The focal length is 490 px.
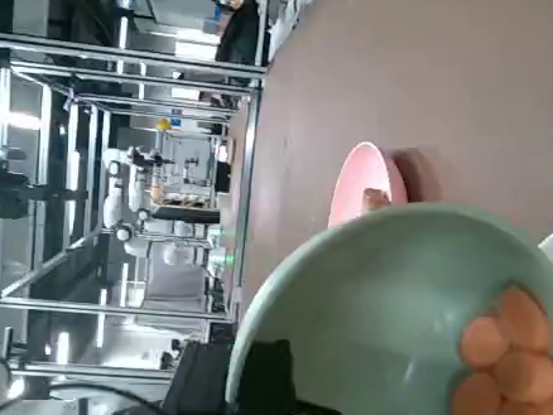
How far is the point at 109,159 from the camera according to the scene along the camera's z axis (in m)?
3.382

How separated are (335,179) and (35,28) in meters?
5.087

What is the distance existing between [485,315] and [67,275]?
5152 mm

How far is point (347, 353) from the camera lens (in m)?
0.174

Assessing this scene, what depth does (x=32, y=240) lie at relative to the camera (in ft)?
11.706

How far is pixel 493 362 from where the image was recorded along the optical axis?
0.165 m

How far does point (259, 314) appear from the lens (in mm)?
136

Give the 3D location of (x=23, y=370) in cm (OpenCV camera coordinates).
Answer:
(-97.2, 62.6, 183.8)

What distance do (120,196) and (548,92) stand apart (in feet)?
11.318

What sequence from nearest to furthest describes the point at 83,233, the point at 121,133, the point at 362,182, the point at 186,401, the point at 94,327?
the point at 186,401
the point at 362,182
the point at 83,233
the point at 121,133
the point at 94,327

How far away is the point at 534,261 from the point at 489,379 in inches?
1.79

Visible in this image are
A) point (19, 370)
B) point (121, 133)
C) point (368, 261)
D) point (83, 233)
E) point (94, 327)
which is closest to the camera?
point (368, 261)

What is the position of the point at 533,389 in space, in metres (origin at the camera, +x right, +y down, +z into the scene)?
(0.080, 0.057, 0.151)

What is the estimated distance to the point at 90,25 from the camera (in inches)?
216.62

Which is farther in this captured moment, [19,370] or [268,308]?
[19,370]

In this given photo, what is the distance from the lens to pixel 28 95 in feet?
12.162

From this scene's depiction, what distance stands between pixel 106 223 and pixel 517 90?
3.485 m

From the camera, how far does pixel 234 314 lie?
8.031 feet

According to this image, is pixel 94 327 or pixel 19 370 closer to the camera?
pixel 19 370

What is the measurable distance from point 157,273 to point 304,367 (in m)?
4.655

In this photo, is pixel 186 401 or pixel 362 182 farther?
pixel 362 182

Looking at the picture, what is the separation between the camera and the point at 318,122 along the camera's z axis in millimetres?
814

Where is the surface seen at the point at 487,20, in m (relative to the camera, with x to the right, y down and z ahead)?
(0.139, -0.123, 0.324)
